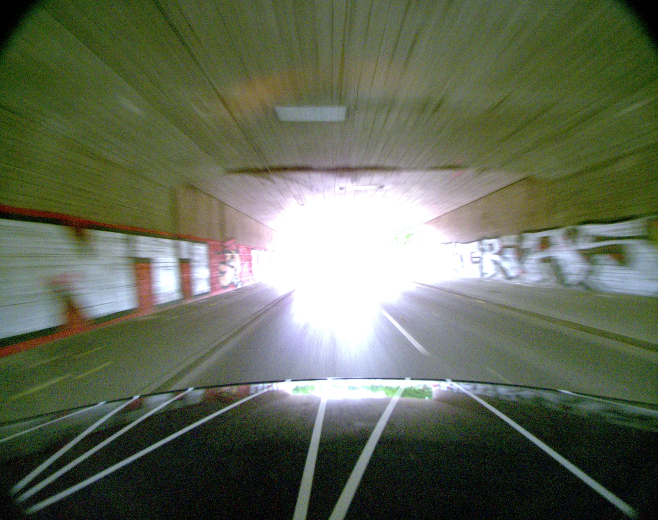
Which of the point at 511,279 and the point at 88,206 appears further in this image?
the point at 511,279

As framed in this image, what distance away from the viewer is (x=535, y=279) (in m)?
9.72

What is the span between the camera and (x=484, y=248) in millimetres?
12919

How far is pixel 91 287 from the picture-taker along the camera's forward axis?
5.33m

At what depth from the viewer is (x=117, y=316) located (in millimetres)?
5883

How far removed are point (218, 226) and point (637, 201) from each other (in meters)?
14.8

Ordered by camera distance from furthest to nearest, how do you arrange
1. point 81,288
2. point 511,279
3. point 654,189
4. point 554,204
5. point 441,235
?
point 441,235, point 511,279, point 554,204, point 654,189, point 81,288

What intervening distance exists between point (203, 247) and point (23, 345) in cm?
622

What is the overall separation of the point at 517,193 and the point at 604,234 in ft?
13.0

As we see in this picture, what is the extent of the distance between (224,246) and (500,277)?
1416cm

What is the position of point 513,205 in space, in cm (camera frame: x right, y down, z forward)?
(847, -263, 1071)

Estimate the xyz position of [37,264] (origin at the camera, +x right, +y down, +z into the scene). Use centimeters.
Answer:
(-552, 4, 436)

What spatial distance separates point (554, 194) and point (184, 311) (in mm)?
14102

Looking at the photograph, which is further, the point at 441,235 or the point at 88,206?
the point at 441,235

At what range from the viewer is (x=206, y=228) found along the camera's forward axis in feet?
33.9

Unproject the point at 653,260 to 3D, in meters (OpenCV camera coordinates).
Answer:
(8.50, -0.06, 6.08)

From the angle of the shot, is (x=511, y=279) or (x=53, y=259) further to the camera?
(x=511, y=279)

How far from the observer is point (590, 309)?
6.17m

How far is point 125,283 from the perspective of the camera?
619cm

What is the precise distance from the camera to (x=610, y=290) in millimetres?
7063

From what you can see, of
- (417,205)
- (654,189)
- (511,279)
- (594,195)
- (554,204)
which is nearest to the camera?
(654,189)

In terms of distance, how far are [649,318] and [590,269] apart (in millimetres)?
2967

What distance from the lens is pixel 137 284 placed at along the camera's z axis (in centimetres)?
656
